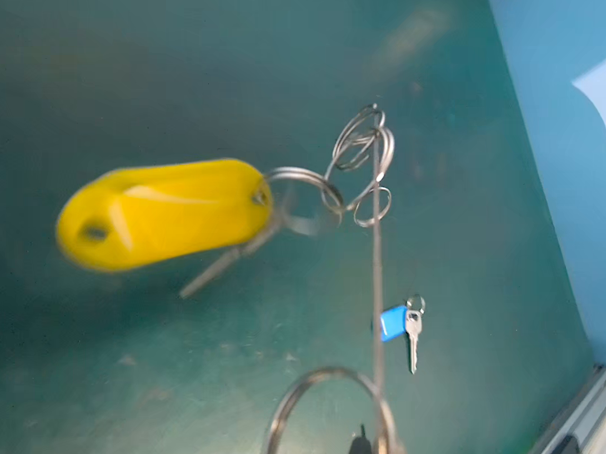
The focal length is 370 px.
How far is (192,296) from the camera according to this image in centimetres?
24.5

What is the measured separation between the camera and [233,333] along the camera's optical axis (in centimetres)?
25.2

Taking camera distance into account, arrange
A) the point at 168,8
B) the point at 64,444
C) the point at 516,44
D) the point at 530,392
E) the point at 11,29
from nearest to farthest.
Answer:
the point at 64,444
the point at 11,29
the point at 168,8
the point at 530,392
the point at 516,44

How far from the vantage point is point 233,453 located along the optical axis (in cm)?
23.3

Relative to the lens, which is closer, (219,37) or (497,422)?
(219,37)

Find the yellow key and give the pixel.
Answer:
(164,213)

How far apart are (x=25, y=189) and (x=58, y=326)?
0.067 metres

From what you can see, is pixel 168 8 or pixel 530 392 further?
pixel 530 392

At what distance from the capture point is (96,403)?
0.208m

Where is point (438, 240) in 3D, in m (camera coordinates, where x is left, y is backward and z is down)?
(-0.149, -0.387, 0.015)

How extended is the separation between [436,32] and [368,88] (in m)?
0.194

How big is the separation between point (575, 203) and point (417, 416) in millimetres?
497

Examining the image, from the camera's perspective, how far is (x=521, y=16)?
2.051 ft

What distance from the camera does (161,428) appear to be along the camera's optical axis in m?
0.219

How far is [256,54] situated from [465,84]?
329 millimetres

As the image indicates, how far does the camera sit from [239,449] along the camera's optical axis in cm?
23.5

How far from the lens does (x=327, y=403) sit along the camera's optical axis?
27.3 cm

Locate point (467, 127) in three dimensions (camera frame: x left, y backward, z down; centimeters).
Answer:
(-22.6, -48.0, -12.5)
